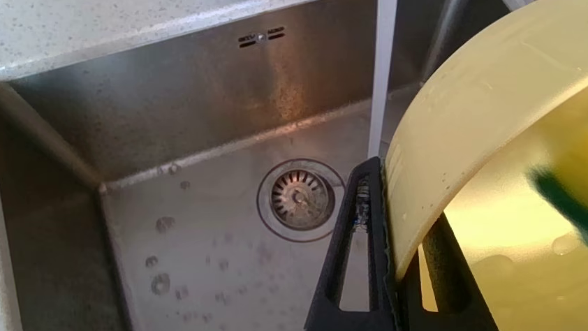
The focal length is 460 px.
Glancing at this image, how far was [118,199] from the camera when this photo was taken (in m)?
0.60

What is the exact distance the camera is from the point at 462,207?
0.530 feet

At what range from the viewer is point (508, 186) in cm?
15.9

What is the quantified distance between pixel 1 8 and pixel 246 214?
0.33 meters

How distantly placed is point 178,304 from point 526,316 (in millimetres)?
461

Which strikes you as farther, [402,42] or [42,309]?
[402,42]

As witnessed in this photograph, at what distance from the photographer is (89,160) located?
1.746 ft

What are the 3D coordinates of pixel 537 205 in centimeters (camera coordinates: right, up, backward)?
(9.2, -1.5, -16.1)

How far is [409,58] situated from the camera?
58.3 centimetres

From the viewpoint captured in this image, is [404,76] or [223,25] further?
[404,76]

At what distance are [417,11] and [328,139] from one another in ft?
0.66

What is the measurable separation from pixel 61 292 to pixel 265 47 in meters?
0.30

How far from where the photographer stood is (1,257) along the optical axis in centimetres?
35.7

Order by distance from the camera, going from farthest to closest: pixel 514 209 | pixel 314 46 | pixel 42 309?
1. pixel 314 46
2. pixel 42 309
3. pixel 514 209

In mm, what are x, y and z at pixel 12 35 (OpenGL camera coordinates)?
(-259, 120, -454)

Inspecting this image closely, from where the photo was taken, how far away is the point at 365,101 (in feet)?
2.05

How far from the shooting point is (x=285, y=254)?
574mm

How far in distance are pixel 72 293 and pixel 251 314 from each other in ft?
0.66

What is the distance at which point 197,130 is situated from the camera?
55.3 cm

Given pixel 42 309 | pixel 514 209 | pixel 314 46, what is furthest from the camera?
pixel 314 46

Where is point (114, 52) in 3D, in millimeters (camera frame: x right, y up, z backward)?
(-161, 102, -436)

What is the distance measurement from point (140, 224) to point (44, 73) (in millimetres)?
225
